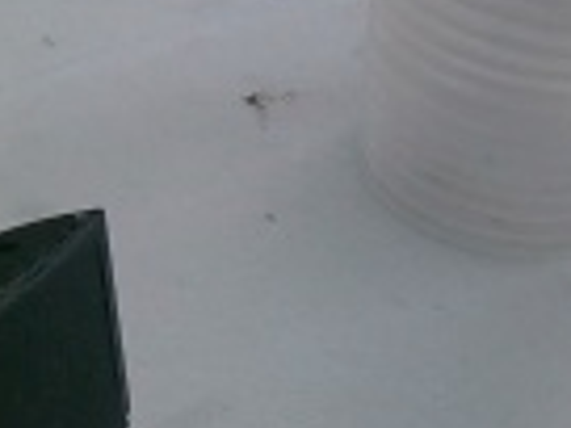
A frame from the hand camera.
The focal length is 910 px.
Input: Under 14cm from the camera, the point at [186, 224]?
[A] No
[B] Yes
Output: A
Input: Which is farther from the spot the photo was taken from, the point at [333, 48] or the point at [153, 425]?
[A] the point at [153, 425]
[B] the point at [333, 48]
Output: B
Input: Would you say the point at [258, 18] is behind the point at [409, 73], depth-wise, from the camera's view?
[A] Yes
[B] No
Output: A
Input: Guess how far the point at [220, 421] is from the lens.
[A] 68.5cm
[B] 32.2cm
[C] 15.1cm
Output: C
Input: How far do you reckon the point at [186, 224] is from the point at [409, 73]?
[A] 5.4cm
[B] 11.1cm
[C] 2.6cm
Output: A
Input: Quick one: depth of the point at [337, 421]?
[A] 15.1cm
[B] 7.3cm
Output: A
